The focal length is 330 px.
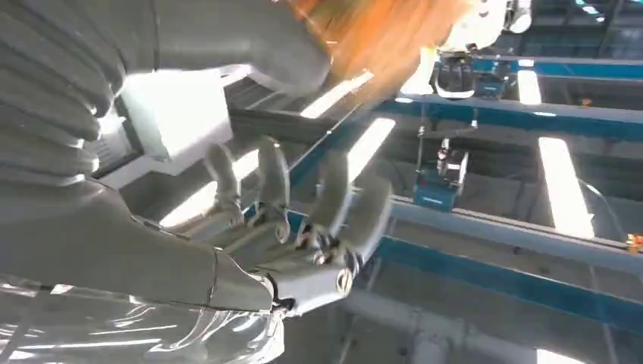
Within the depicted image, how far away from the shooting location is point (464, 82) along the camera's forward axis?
1.792 m

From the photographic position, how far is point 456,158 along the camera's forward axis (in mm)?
1996
